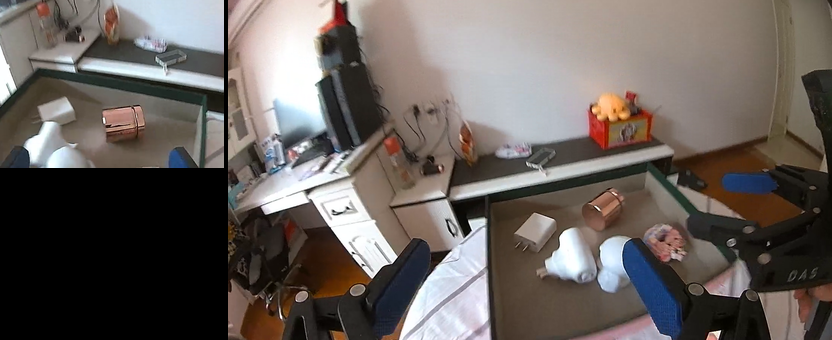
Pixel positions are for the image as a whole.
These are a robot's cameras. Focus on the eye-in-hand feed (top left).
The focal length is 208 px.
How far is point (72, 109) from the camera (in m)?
0.306
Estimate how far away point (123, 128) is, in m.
0.258
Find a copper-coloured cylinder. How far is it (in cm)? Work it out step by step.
Location: (123, 123)
Edge pixels: (104, 126), (144, 119)
Size in the image = √((144 - 104)² + (126 - 119)²) = 41 px
Physical size ≈ 5.3 cm
Depth = focal length · physical size / size in the image = 208 · 5.3 / 41 = 26.9 cm
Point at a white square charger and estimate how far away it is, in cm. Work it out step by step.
Location: (57, 111)
Edge pixels: (41, 119), (73, 107)
Size in the image = √((73 - 41)² + (119 - 107)²) = 34 px
Physical size ≈ 5.1 cm
Depth = focal length · physical size / size in the image = 208 · 5.1 / 34 = 31.2 cm
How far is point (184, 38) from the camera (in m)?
1.115
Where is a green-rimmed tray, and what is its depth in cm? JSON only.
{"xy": [202, 130], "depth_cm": 23.0}
